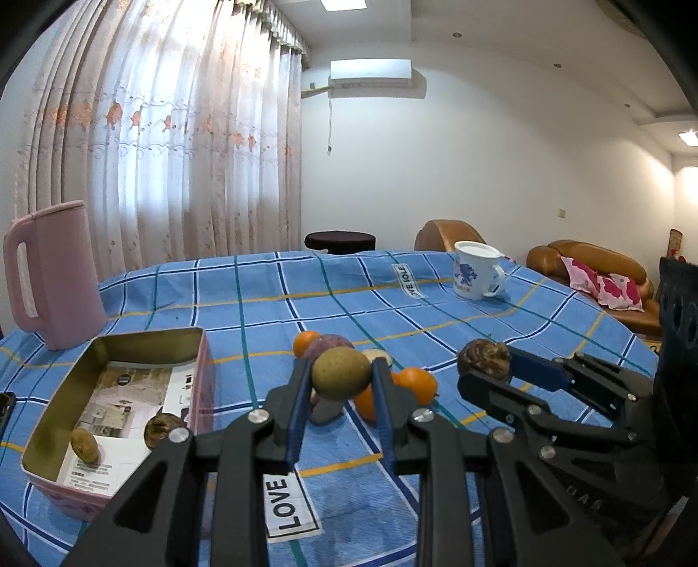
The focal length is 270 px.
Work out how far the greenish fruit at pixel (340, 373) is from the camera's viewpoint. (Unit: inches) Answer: Looking through the camera, the greenish fruit at pixel (340, 373) is about 4.3 in away.
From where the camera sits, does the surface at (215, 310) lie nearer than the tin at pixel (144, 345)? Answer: no
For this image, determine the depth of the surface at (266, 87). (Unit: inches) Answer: The surface at (266, 87) appears at a camera distance of 62.8 in.
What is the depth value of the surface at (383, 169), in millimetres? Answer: From the viewpoint of this photo, the surface at (383, 169) is 2364 mm away.
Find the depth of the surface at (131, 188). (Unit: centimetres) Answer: The camera sees the surface at (131, 188) at a depth of 81.3 cm.
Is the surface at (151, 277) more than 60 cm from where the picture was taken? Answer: no
